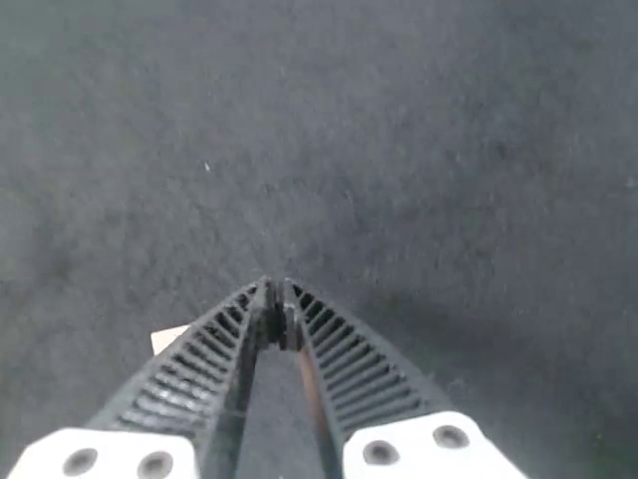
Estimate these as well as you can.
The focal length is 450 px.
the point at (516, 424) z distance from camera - 13 cm.
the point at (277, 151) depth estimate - 16 cm.
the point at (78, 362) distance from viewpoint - 16 cm.
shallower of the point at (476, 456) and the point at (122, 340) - The point at (476, 456).
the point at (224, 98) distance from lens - 16 cm.
